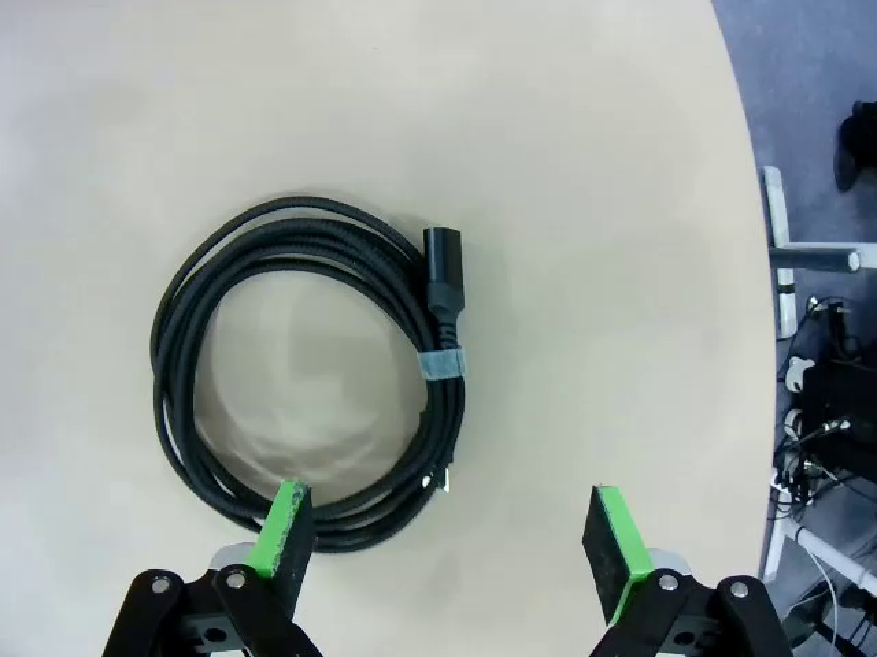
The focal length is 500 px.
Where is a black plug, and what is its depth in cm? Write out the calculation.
Position in the image: (443, 245)
Edge pixels: (442, 227), (447, 347)
Size in pixels = sqrt((447 - 442)^2 + (347 - 227)^2) = 120 px
True size: about 4.5 cm
Distance from the camera = focal length * true size / size in pixels = 500 * 4.5 / 120 = 18.8 cm
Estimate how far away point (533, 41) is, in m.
0.19
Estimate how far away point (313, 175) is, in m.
0.19
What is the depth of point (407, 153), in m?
0.19
